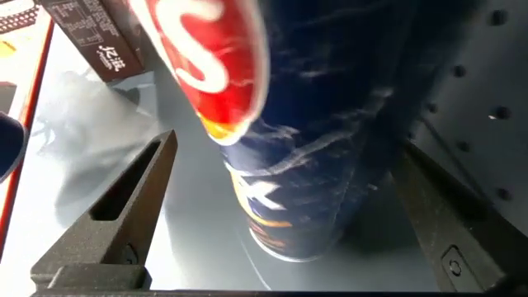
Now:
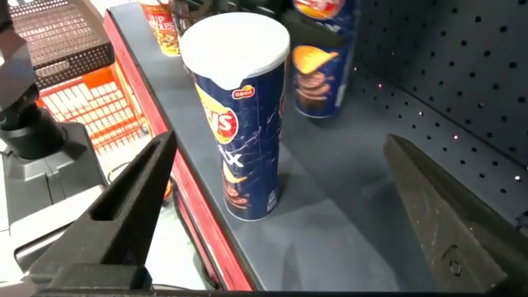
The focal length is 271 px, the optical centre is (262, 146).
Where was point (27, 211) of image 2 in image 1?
out of view
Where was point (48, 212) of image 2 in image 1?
out of view
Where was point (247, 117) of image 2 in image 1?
moved
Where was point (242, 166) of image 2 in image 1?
moved
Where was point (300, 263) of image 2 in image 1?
out of view
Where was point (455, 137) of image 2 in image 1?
out of view
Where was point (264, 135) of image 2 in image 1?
moved
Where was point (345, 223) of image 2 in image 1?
out of view
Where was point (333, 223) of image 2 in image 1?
out of view
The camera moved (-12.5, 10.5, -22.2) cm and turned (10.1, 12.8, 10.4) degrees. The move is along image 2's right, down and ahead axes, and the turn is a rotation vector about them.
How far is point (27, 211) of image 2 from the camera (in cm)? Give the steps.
Match in image 1: out of view, so can't triangulate
Depth: about 43.5 cm
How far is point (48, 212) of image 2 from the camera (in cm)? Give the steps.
Match in image 1: out of view, so can't triangulate
Depth: about 43.2 cm
